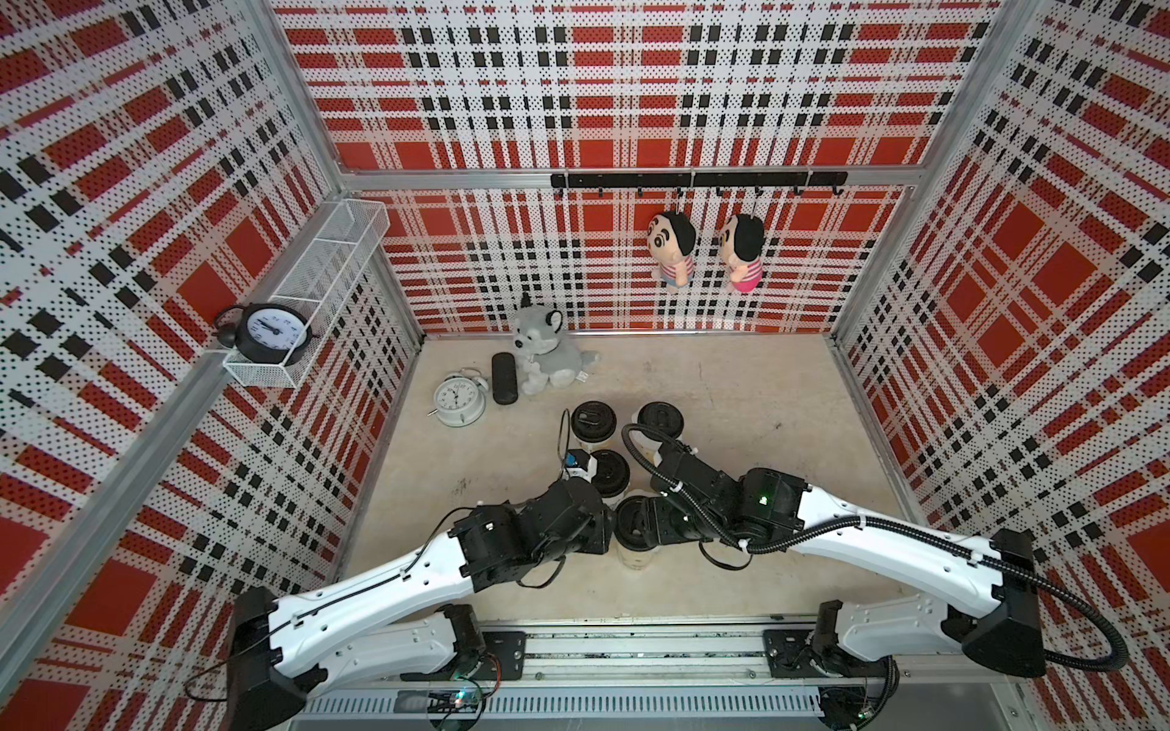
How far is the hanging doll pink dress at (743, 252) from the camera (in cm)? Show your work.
Real size ≈ 16.6 cm
Edge pixels: (743, 213), (743, 290)
Apparent size = 290 - 213 = 77 px
Focal length ≈ 450 px
Distance = focal length · real size / apparent size = 450 · 16.6 / 77 = 97.0 cm
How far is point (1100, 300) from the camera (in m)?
0.611
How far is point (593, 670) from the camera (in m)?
0.740
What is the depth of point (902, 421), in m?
1.028
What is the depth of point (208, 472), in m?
0.628
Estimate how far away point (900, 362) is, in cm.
103.1
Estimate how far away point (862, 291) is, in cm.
113.0
